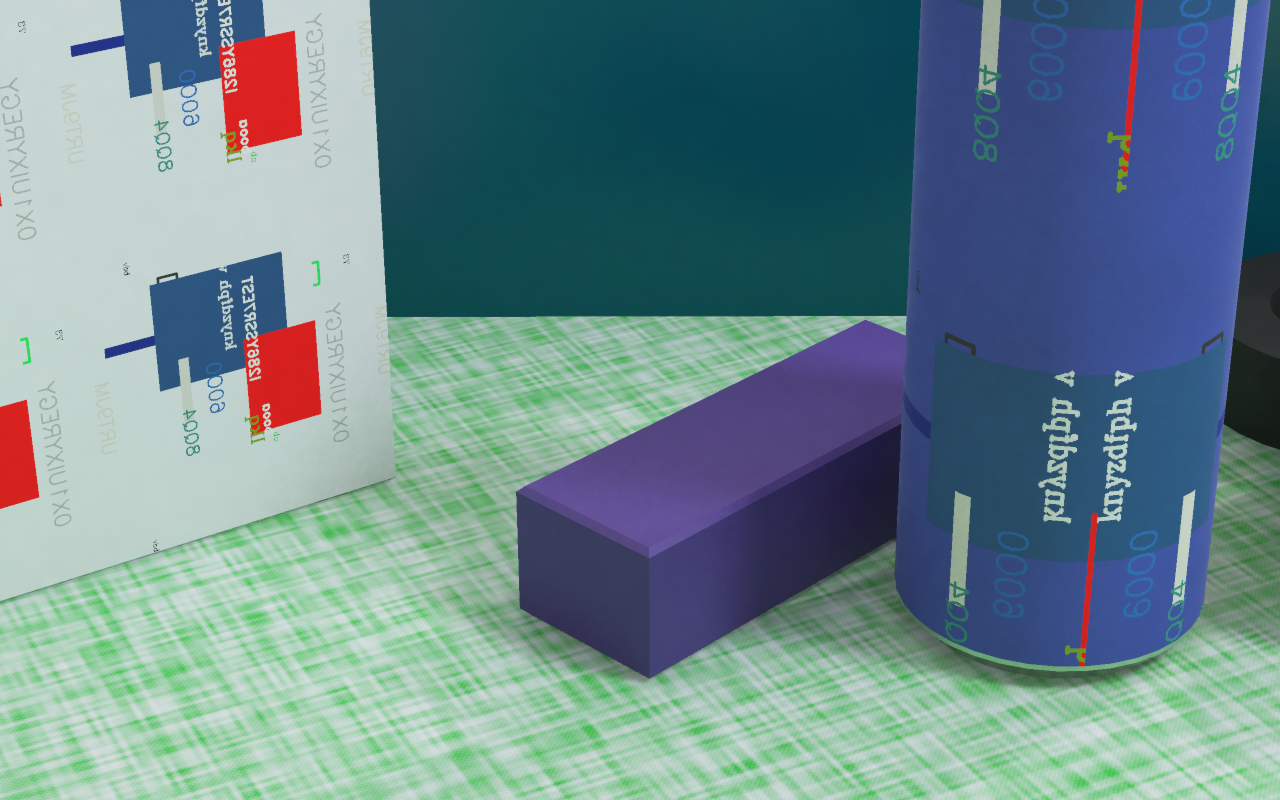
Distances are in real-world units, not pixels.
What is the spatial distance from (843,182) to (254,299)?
0.140m

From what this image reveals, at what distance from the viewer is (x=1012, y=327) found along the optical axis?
1.334 feet

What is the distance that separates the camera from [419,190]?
548mm

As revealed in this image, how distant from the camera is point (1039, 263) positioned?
1.312 ft

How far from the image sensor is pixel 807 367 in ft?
1.586

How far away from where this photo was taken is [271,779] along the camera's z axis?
1.357ft

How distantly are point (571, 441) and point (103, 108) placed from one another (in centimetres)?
12.2

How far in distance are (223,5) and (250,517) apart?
98mm

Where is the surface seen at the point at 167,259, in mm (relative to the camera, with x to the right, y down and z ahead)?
(-81, -24, 452)

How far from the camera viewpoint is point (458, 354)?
0.546 m

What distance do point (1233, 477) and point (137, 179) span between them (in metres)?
0.212

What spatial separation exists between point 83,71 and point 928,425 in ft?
0.491

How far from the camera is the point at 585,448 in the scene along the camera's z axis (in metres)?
0.509

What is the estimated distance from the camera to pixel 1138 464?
41.6 centimetres

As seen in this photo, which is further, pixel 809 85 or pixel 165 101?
pixel 809 85

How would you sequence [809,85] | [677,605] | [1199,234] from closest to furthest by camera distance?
[1199,234] → [677,605] → [809,85]

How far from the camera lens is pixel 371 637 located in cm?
45.0

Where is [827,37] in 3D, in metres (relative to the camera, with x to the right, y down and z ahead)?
(0.038, -0.074, 0.532)

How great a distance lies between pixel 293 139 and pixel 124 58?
0.119 feet

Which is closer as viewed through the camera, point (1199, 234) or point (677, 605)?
point (1199, 234)

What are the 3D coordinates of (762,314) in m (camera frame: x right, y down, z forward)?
(0.026, -0.018, 0.561)

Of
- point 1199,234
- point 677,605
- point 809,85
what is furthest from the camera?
point 809,85
